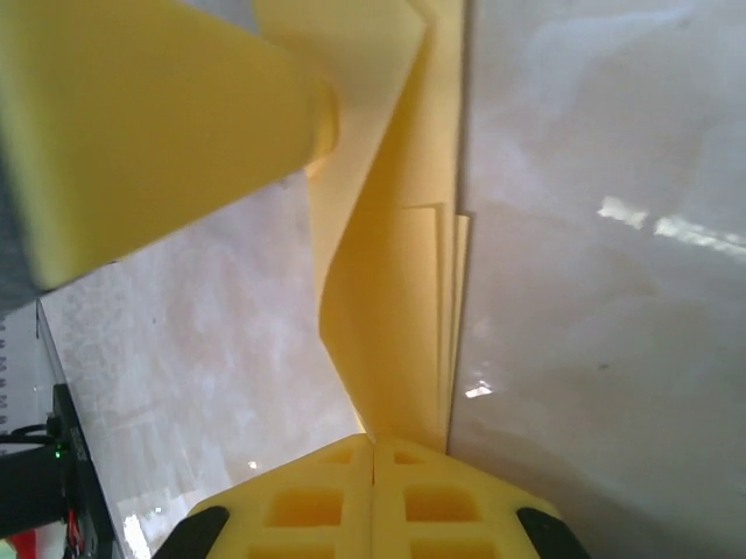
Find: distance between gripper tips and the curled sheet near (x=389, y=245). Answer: 4.4 centimeters
